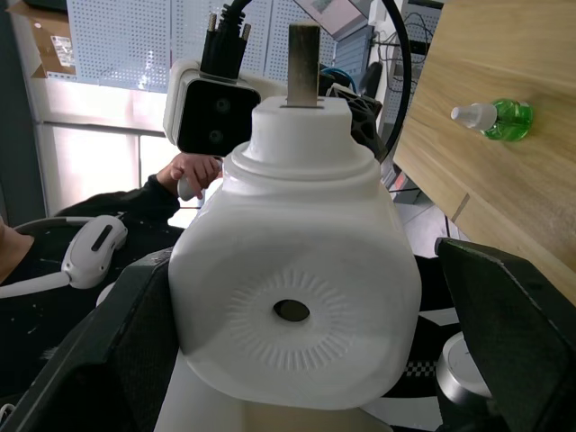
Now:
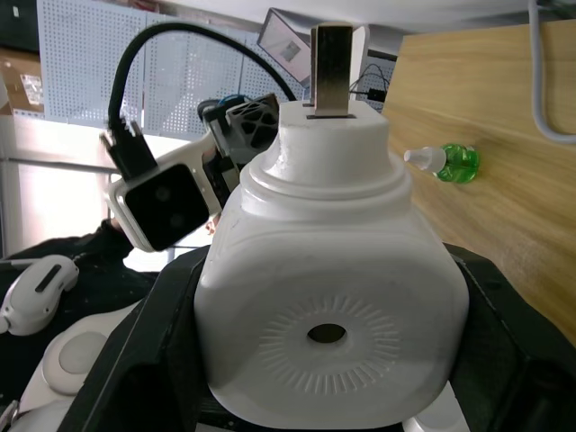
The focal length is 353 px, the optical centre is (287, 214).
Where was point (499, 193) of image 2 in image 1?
[553, 151]
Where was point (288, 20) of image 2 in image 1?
out of view
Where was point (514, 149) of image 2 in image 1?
[575, 105]
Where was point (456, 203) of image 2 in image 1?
[504, 163]
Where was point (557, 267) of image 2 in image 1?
out of view
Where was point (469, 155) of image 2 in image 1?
[522, 111]
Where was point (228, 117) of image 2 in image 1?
moved
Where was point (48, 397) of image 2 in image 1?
hidden
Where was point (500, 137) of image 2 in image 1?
[560, 91]
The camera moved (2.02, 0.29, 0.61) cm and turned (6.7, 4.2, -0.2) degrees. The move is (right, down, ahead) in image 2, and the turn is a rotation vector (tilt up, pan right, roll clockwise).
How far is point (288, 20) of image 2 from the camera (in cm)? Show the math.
Match in image 1: out of view, so can't triangulate
Depth ≈ 103.0 cm
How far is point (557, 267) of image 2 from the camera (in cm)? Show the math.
Match in image 1: out of view, so can't triangulate
Depth ≈ 30.9 cm
